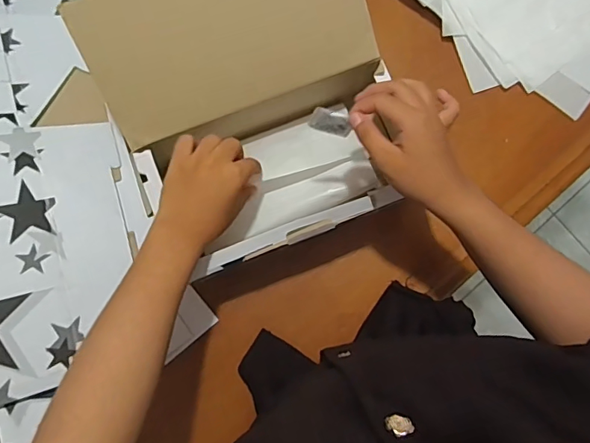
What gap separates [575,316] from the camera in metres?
0.368

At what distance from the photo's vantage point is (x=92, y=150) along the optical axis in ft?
1.779

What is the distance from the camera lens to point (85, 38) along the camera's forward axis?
427mm

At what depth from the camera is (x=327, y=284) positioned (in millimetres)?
569

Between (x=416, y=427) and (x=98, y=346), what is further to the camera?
(x=98, y=346)

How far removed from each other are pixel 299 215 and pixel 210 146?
0.421 feet

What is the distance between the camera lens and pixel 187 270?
0.407m

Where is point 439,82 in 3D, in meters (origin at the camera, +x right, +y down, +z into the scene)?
(0.185, -0.178, 0.584)

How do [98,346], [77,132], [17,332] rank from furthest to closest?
[77,132]
[17,332]
[98,346]

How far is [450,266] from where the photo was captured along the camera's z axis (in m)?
0.560

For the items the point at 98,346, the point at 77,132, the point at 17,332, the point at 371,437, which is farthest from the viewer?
the point at 77,132

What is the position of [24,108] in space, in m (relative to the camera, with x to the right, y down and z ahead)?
(-0.295, -0.125, 0.525)

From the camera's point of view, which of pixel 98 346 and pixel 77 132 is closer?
pixel 98 346

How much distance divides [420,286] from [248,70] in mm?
316

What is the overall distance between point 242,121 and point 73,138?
192 millimetres

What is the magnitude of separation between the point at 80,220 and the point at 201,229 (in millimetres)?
187

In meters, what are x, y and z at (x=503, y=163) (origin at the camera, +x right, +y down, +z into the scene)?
(0.260, -0.074, 0.573)

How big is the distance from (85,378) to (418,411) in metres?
0.229

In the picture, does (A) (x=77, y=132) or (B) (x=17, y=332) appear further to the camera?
(A) (x=77, y=132)

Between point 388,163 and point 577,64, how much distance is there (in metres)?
0.348

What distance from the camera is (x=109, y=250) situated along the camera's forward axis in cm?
53.2

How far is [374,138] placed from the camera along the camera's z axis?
397 mm

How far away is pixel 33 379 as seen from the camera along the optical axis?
474mm
